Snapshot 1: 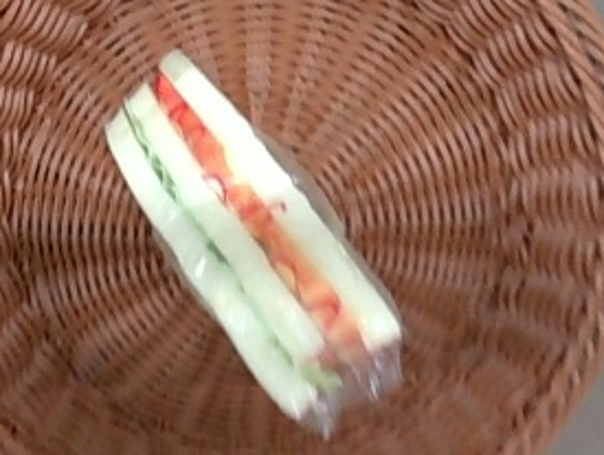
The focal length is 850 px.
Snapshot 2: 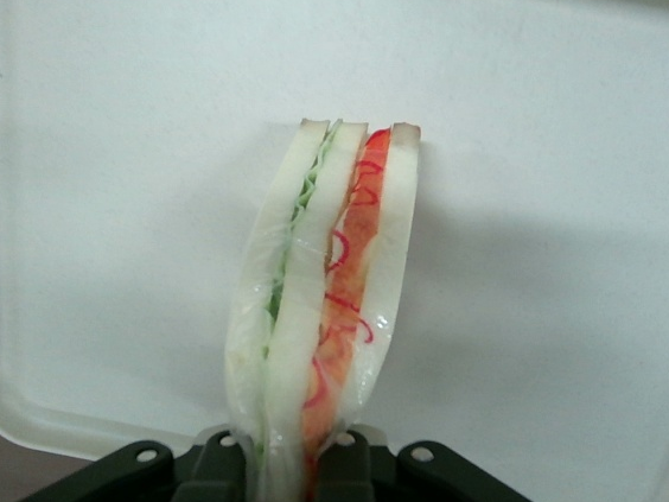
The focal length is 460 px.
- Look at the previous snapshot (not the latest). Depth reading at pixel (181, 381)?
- about 0.389 m
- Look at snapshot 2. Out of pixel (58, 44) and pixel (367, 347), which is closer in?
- pixel (367, 347)
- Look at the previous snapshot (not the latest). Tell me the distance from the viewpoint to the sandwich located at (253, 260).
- about 0.292 m
